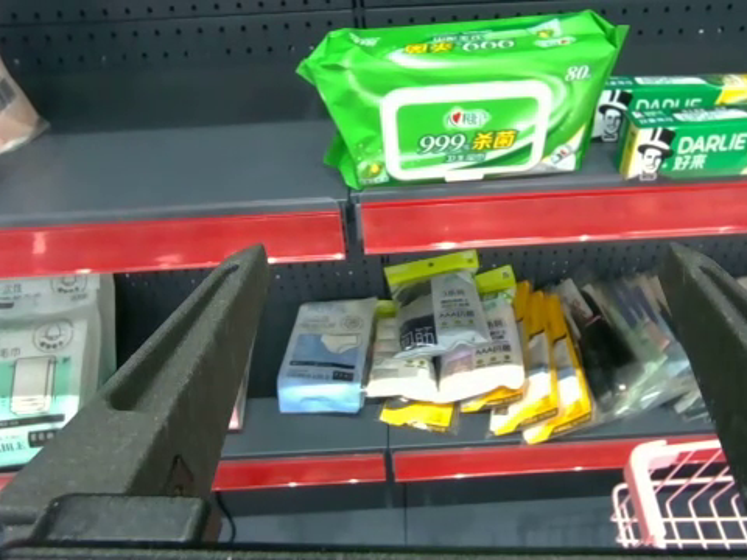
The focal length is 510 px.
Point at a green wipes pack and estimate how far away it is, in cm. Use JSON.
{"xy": [455, 94], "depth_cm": 34.1}
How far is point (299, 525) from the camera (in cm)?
99.5
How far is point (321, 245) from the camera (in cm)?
40.4
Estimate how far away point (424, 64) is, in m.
0.33
